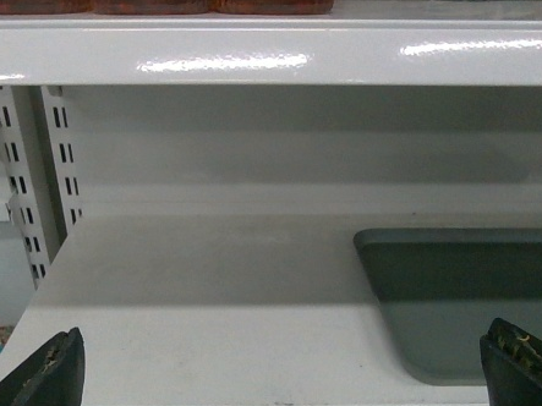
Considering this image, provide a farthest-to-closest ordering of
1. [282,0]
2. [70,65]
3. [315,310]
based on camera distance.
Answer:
1. [315,310]
2. [282,0]
3. [70,65]

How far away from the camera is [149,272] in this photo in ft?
1.85

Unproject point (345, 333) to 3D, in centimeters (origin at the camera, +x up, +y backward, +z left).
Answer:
(-12.6, -47.6, -7.2)

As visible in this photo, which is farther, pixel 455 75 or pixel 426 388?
pixel 426 388

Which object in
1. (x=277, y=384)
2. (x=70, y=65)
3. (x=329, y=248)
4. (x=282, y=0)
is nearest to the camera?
(x=70, y=65)

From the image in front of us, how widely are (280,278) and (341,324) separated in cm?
10.0

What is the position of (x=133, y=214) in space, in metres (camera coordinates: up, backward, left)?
(-0.016, -0.681, 0.192)

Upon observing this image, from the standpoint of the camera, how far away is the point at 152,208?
0.68m

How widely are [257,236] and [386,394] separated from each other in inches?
11.28

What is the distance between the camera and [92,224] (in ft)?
2.15

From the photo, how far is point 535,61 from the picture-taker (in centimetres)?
25.4

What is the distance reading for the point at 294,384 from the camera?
0.41 m

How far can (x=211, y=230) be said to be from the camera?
2.144 feet

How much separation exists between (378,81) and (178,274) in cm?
37.6

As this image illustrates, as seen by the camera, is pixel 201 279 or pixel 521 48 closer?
pixel 521 48

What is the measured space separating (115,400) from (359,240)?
0.35 metres

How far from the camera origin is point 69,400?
0.09 meters

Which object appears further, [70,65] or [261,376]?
[261,376]

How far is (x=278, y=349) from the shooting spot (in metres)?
0.45

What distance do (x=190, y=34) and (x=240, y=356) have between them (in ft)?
0.99

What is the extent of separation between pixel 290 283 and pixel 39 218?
14.84 inches

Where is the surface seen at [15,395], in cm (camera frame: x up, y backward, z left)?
(-3.0, -7.3, 4.0)

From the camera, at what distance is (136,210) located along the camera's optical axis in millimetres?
681
